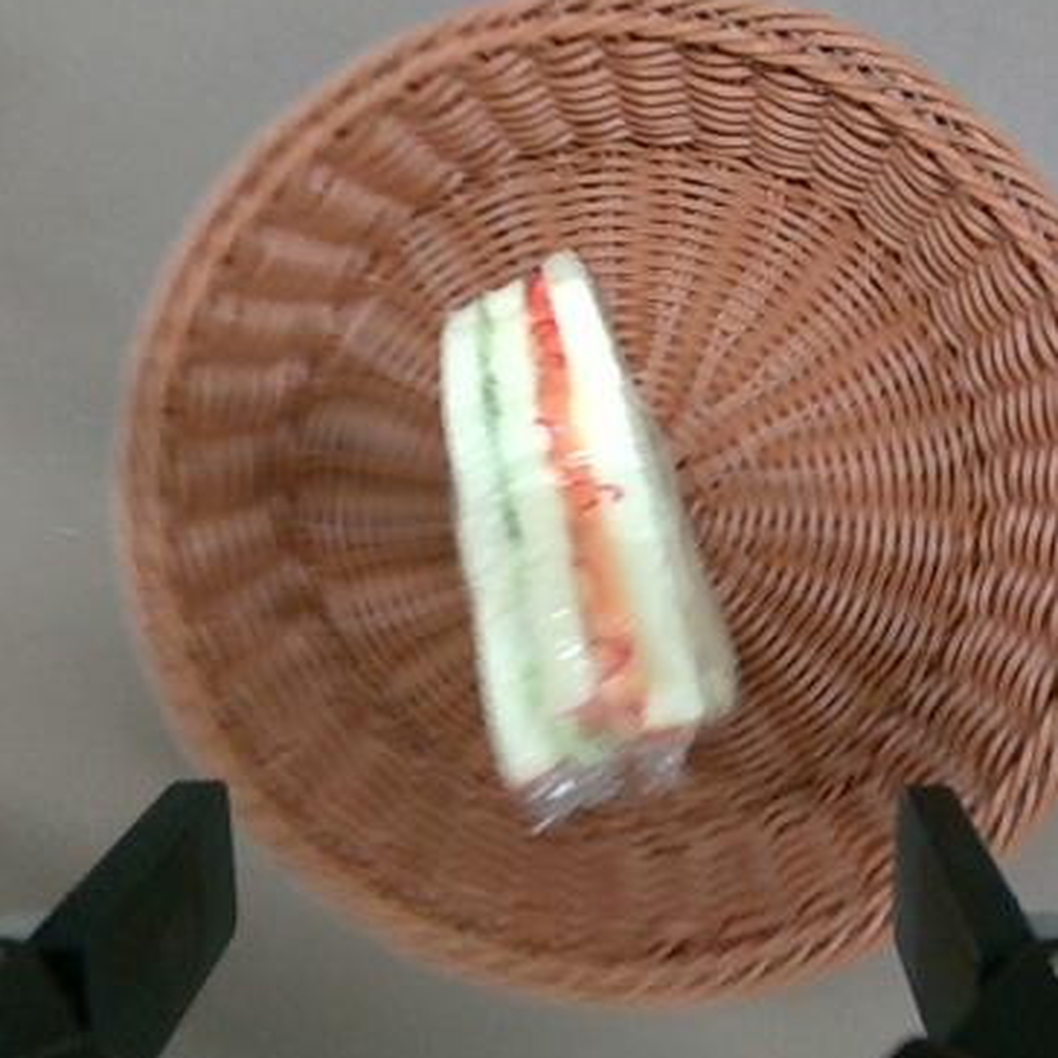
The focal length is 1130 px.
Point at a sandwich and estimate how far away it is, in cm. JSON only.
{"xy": [576, 530], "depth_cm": 26.7}
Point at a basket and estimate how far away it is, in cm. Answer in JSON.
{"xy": [940, 312], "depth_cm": 34.8}
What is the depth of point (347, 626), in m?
0.365
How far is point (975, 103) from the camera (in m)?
0.353
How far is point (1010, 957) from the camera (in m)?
0.111
